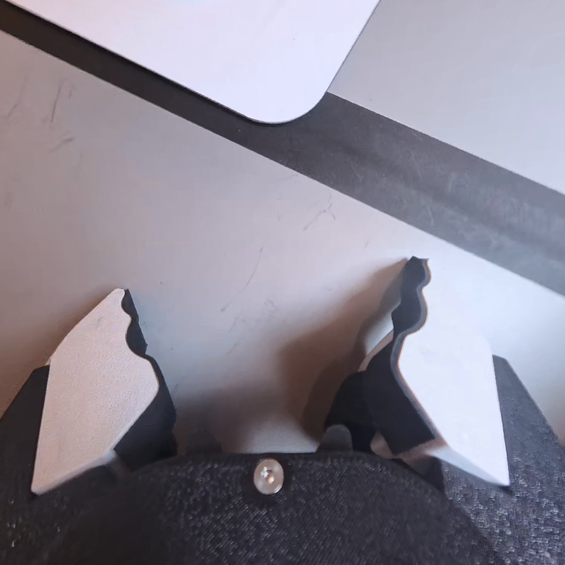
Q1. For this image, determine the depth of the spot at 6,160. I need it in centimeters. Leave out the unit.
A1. 14.4

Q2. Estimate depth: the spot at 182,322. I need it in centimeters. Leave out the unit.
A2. 13.1

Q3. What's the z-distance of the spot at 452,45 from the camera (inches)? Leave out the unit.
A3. 5.7

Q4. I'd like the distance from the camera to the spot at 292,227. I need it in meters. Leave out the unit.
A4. 0.135

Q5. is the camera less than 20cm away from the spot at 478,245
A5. yep

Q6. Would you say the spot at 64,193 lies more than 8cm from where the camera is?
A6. yep

